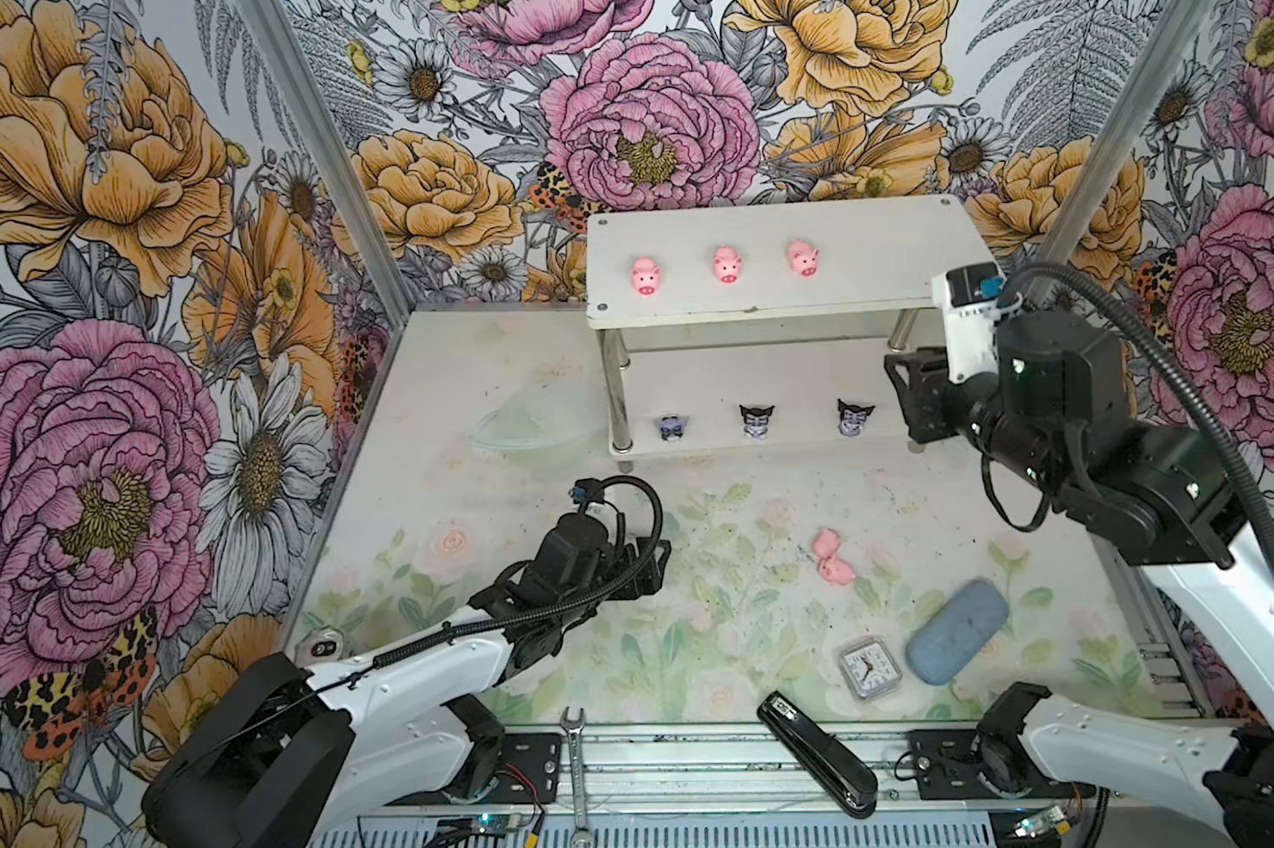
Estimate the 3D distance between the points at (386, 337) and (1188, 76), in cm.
132.5
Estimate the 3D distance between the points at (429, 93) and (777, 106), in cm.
50.7
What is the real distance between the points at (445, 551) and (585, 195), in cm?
59.2
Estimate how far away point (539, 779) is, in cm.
73.7
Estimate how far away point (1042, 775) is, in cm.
64.0
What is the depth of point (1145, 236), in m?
0.971
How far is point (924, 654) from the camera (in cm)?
81.3
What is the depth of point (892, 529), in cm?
95.9
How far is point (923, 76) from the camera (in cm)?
94.2
